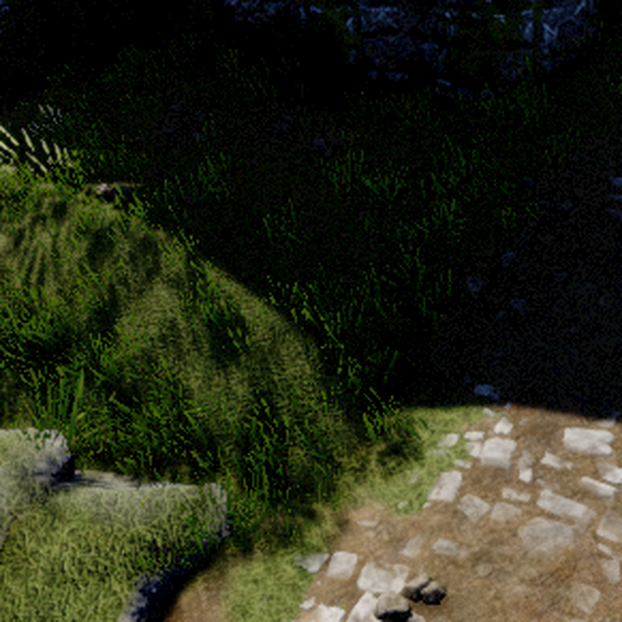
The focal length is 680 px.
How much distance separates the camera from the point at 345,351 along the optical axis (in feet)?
26.1

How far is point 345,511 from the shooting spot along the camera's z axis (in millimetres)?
6529

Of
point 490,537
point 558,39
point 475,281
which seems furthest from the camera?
point 558,39

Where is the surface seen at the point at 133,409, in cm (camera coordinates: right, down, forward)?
(-183, 98, 760)

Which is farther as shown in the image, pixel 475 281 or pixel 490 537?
pixel 475 281

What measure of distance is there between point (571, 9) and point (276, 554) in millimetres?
8757

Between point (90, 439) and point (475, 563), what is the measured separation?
439 centimetres

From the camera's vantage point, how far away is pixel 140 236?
31.5 feet

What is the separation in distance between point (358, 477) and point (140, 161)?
6.89 metres

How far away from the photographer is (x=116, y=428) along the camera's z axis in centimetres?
793

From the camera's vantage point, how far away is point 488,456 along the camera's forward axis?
251 inches

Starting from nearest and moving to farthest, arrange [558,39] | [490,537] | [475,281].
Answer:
[490,537]
[475,281]
[558,39]

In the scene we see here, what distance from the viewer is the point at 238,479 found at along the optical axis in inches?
281

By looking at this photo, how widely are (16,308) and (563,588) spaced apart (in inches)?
298

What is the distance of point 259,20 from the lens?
1300cm

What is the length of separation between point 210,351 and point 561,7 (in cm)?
733

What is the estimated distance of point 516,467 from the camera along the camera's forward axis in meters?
6.19

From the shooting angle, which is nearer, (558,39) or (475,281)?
(475,281)

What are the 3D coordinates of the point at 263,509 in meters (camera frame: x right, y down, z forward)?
(-0.40, 1.83, 6.80)

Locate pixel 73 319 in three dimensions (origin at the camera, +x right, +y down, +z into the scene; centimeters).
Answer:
(-298, 5, 910)

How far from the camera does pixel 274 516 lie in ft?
22.0

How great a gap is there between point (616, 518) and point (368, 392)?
9.46ft
